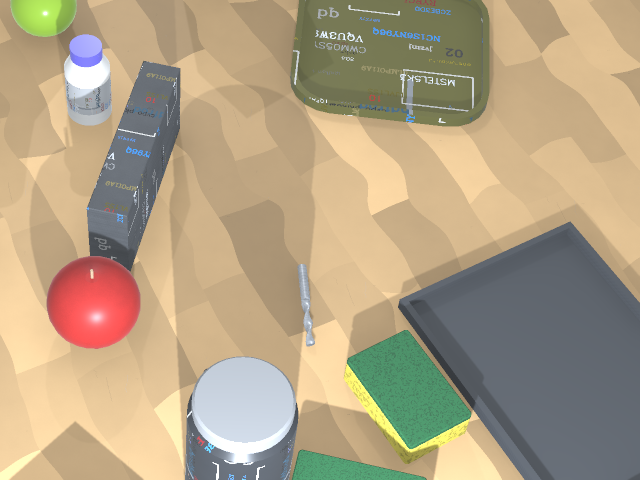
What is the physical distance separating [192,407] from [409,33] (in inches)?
23.25

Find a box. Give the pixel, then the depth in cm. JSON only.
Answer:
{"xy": [135, 165], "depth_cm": 120.3}

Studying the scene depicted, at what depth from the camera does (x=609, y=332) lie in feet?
4.078

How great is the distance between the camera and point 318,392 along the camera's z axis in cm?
118.1

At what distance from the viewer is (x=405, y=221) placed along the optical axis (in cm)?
130.3

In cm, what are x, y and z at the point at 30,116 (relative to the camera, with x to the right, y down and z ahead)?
(-28.1, -12.0, 133.9)

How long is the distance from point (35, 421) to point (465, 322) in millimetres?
385

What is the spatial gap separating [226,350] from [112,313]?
113 millimetres

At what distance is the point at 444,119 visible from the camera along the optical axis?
137.2cm

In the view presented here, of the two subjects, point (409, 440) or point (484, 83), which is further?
point (484, 83)

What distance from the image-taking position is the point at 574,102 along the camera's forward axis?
141.7 centimetres

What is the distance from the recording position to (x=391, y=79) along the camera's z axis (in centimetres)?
140.9

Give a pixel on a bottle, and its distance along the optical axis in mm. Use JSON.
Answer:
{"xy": [87, 81], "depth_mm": 1291}

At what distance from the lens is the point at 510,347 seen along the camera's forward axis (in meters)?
1.224

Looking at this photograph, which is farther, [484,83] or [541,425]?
[484,83]

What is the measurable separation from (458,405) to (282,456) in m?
0.191

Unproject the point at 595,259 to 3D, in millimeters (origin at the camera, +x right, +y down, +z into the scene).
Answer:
(255, 18, 1280)

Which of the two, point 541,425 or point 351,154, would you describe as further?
point 351,154

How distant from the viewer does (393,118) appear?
1.376m
